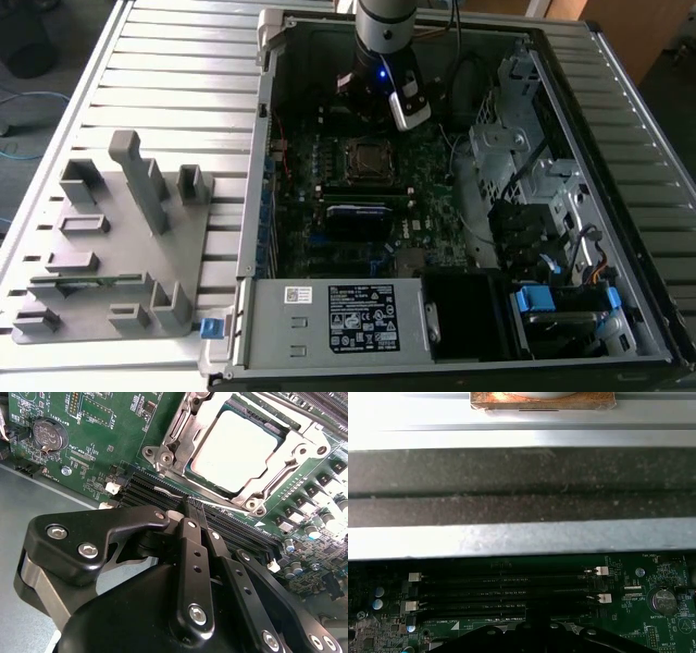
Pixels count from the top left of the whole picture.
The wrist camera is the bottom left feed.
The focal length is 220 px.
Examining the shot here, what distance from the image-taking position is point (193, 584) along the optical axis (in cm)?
7.5

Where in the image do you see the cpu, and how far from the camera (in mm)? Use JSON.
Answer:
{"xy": [234, 452], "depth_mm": 132}

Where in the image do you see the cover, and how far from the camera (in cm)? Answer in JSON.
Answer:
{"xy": [298, 446], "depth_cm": 12.6}

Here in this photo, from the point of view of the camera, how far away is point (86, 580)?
0.07 metres

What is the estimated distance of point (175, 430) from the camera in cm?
13.1

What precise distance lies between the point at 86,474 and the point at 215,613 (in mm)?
141

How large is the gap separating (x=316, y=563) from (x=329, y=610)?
48mm

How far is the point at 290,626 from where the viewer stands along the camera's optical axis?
86 mm

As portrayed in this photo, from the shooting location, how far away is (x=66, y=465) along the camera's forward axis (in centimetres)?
16.6

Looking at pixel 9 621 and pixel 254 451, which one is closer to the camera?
pixel 9 621

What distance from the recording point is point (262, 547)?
0.608ft

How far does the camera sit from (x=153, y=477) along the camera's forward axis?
0.16 metres

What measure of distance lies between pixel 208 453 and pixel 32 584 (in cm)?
11.3

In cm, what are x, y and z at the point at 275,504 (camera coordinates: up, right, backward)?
(1.2, 7.7, -16.0)

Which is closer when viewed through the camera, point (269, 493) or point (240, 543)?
point (269, 493)

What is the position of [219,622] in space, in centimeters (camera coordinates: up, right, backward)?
(-3.5, 1.6, -7.4)

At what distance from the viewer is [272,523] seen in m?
0.17

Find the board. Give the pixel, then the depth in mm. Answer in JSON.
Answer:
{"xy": [109, 441], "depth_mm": 148}

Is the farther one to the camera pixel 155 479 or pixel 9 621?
pixel 155 479

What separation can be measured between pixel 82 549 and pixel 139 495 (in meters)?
0.10
